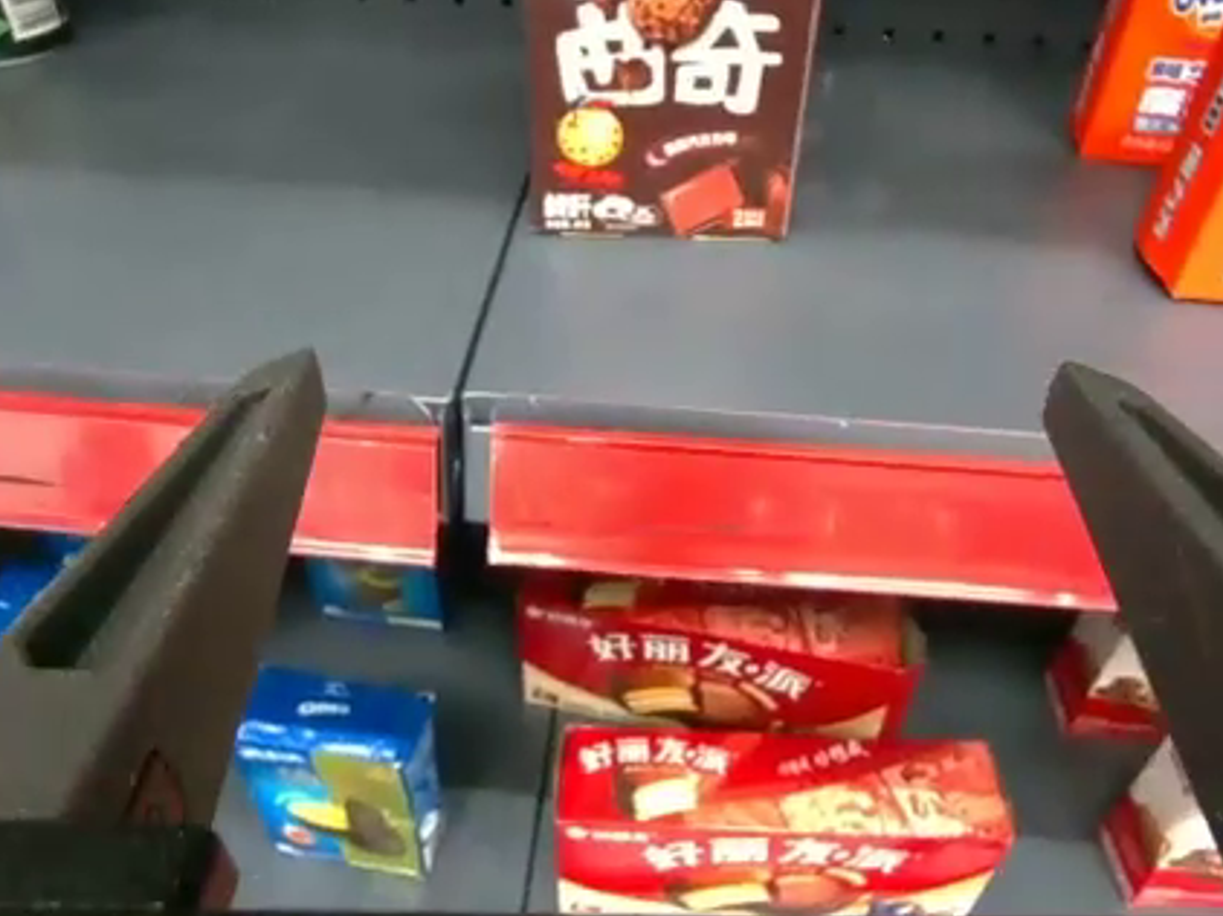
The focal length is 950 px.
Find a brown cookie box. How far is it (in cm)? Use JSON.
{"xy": [673, 53], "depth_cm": 27.9}
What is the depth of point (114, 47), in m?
0.436
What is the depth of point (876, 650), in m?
0.539
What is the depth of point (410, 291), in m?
0.289
